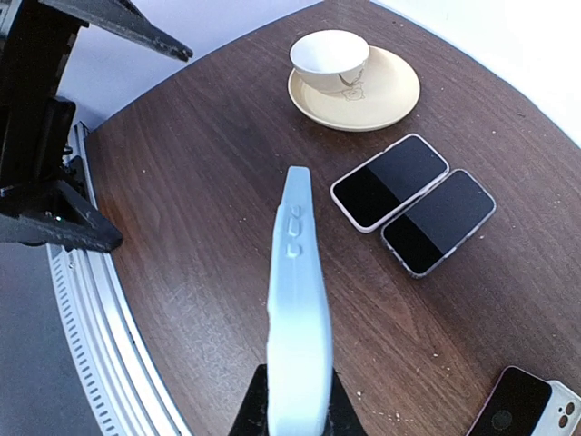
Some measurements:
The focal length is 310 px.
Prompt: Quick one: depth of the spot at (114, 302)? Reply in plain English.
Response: The spot at (114, 302) sits about 35.6 centimeters away.

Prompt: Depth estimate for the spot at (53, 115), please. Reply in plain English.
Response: Looks like 12.9 centimeters.

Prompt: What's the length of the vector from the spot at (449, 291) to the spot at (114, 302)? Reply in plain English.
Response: I get 42.0 centimeters.

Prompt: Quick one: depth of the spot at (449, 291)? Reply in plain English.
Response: Close to 30.7 centimeters.

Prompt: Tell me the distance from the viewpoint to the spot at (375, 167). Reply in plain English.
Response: The depth is 37.5 centimeters.

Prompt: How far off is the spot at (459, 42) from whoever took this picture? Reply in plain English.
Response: The spot at (459, 42) sits about 48.7 centimeters away.

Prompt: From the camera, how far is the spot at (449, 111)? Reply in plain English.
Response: Depth: 41.3 centimeters.

